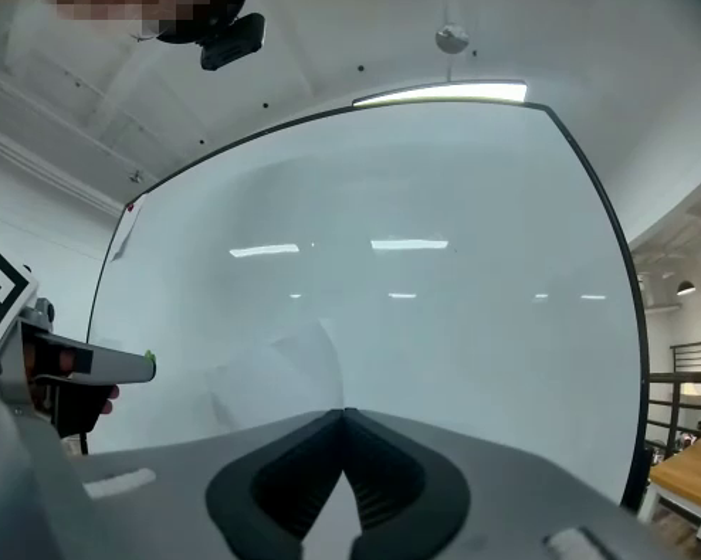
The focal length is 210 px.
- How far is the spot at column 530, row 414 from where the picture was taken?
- About 15 centimetres.
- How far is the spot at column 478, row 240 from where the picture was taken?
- About 21 centimetres.
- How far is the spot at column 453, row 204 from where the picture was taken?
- About 24 centimetres.
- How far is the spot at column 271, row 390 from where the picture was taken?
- About 19 centimetres.
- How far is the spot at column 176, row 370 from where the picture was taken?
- About 25 centimetres.
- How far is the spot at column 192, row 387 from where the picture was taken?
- About 23 centimetres.
